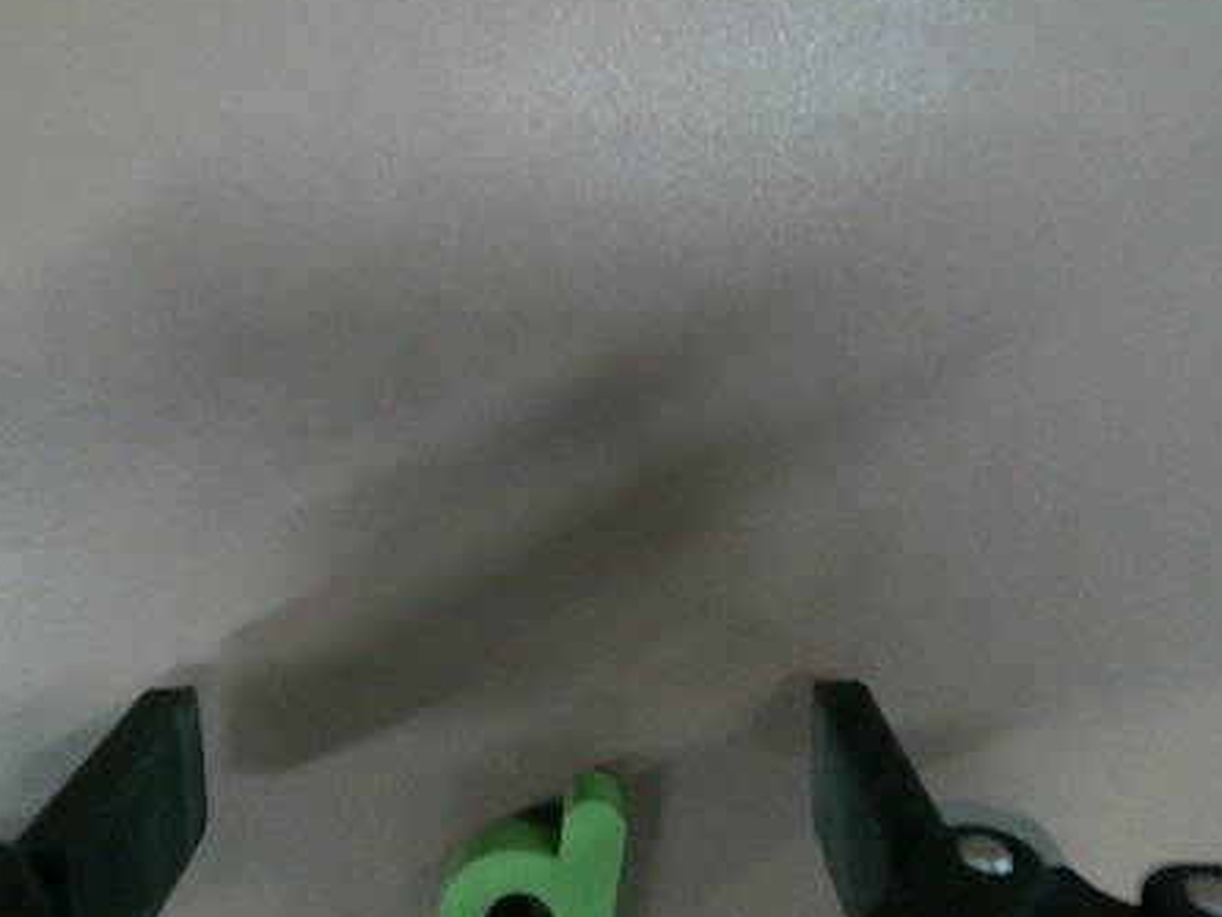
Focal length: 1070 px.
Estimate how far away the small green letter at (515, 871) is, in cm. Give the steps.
True span ≈ 2.3 cm
Endpoints: (452, 871), (620, 871)
Apparent span = 620 - 452 = 168 px
Depth = focal length · true span / apparent span = 1070 · 2.3 / 168 = 14.6 cm
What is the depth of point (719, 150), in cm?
14.5
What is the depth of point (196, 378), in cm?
14.9
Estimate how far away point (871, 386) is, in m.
0.15
